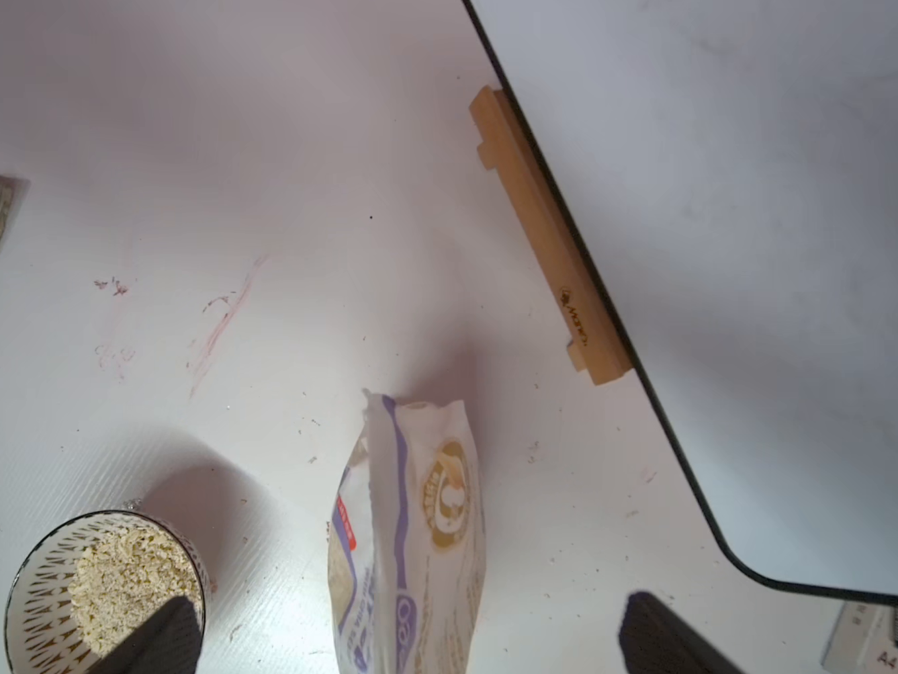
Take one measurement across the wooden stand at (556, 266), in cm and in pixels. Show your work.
Physical span ≈ 18.5 cm
Edges: (477, 96), (610, 380)
Apparent span = √((610 − 477)² + (380 − 96)²) = 314 px
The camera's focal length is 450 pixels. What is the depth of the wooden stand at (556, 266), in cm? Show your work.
Depth = focal length × physical span ÷ apparent span = 450 × 18.5 ÷ 314 = 26.5 cm
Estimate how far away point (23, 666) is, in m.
0.26
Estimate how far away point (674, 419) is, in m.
0.27
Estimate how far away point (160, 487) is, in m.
0.32
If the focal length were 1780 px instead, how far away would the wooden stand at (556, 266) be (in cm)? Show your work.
Depth = focal length × physical span ÷ apparent span = 1780 × 18.5 ÷ 314 = 104.9 cm
